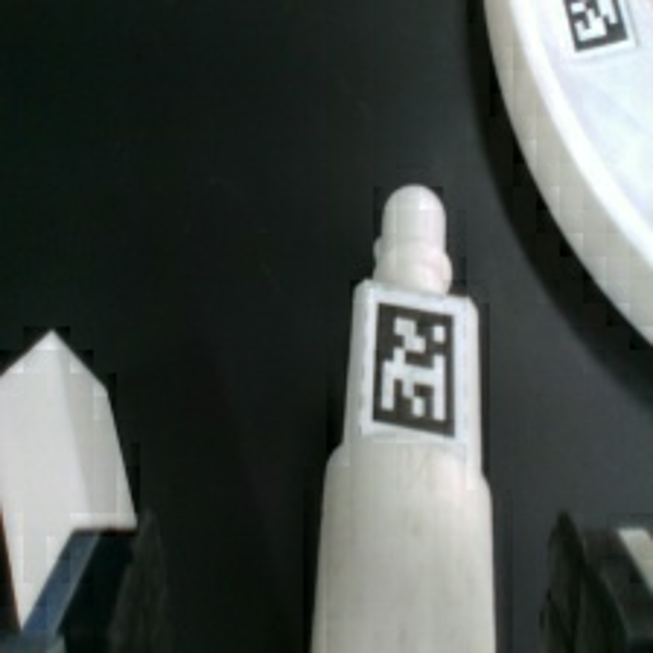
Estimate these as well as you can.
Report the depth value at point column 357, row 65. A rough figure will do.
0.18 m.

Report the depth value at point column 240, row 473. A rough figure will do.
0.15 m.

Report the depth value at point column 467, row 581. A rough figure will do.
0.10 m.

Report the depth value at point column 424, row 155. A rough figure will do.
0.17 m.

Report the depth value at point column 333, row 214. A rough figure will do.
0.16 m.

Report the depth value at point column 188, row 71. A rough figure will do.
0.18 m.

